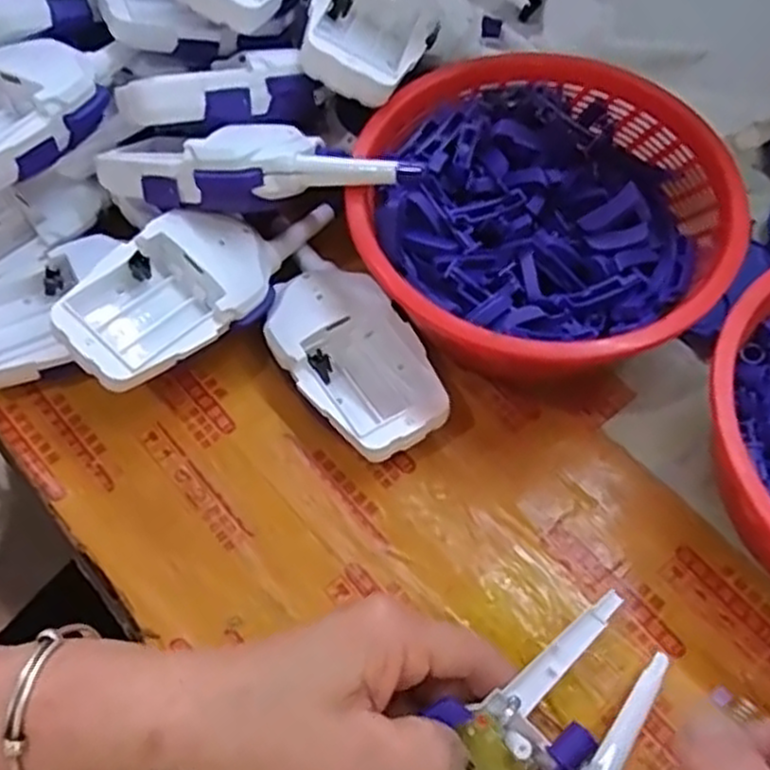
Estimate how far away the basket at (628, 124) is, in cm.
38.4
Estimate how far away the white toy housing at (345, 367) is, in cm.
38.5
